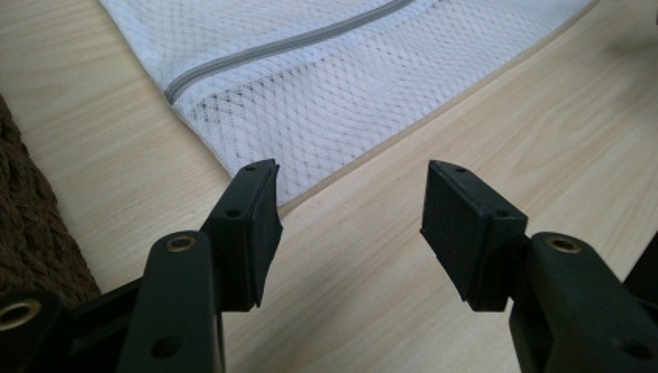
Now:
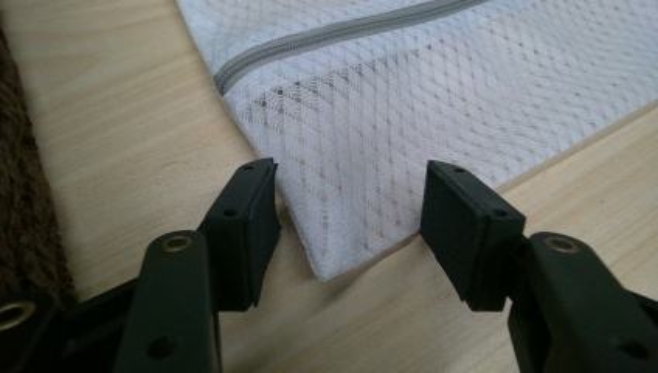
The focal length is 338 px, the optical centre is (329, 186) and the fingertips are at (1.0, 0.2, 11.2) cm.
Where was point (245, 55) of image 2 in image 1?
[187, 74]
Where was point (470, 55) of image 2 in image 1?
[353, 62]
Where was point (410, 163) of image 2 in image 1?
[316, 138]
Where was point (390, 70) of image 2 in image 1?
[294, 77]
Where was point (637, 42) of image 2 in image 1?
[465, 46]
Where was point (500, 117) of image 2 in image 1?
[377, 102]
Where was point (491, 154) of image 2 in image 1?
[370, 126]
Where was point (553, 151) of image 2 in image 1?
[412, 120]
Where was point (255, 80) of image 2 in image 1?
[195, 90]
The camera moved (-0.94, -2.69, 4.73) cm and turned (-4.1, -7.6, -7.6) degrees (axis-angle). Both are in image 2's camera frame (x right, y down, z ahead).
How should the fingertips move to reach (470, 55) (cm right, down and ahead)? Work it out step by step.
Same point in image 1: (353, 62)
Lens distortion: small
Without the rotation = (353, 62) rotated by (4.1, 7.6, 7.6) degrees = (419, 38)
Shift in x = 419 - 470 = -51 px
Pixels from centre = 419 - 329 = 90 px
Depth = (focal length × move right - pixels from centre × move ahead) / shift = (338 × (-0.94) - 90 × 4.73) / (-51) = (-317.72 - 425.7) / (-51) = -743.42 / (-51) = 14.6 cm
Right of the camera = (x - centre x) × depth / focal length = (470 - 329) × 14.6 / 338 = 6.1 cm
Down from the camera = (y - centre y) × depth / focal length = (55 - 186) × 14.6 / 338 = -5.7 cm
From the fingertips = (right, down, depth) - fingertips = (6.1, -5.7, 14.6) - (1.0, 0.2, 11.2) = (5.1, -5.9, 3.4) cm
Between the fingers? no
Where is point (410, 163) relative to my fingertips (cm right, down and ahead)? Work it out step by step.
Same point in image 1: (316, 138)
Lens distortion: small
Without the rotation = (316, 138) rotated by (4.1, 7.6, 7.6) degrees = (369, 114)
Shift in y = 114 - 163 = -49 px
Pixels from centre = 114 - 186 = -72 px
Depth = (focal length × move down - pixels from centre × move ahead) / shift = (338 × (-2.69) - (-72) × 4.73) / (-49) = (-909.22 - (-340.56)) / (-49) = -568.66 / (-49) = 11.6 cm
Right of the camera = (x - centre x) × depth / focal length = (410 - 329) × 11.6 / 338 = 2.8 cm
Down from the camera = (y - centre y) × depth / focal length = (163 - 186) × 11.6 / 338 = -0.8 cm
From the fingertips = (right, down, depth) - fingertips = (2.8, -0.8, 11.6) - (1.0, 0.2, 11.2) = (1.8, -1.0, 0.4) cm
Between the fingers? maybe
